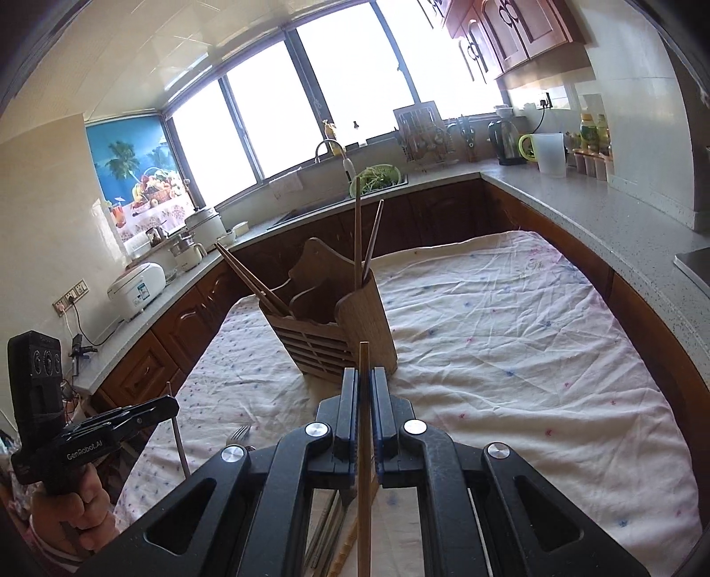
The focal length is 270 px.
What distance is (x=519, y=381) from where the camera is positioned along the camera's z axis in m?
0.27

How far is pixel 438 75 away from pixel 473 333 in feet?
6.34

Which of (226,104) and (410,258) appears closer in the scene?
(410,258)

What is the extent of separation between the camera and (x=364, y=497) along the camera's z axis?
9.6cm

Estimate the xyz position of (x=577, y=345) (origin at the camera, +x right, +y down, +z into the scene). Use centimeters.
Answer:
(27.0, 5.1, 26.0)

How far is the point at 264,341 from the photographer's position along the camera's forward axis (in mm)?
529

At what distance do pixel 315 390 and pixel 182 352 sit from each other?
1032 mm

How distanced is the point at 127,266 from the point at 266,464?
187.2cm

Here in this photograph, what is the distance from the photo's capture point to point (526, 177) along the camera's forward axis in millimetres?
766

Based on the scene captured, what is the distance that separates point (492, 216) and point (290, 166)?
5.051 feet

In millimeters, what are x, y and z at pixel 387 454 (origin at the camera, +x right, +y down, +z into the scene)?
(8, 45, 73)

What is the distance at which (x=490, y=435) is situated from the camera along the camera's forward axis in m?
0.23

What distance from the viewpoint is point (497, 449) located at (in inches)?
2.51

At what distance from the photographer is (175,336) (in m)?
1.04

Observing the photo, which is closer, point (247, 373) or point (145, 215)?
point (247, 373)

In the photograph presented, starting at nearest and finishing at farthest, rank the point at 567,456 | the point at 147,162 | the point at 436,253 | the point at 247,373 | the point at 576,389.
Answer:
the point at 567,456 → the point at 576,389 → the point at 247,373 → the point at 436,253 → the point at 147,162

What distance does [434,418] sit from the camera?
272 mm

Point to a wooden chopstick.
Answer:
[364,444]
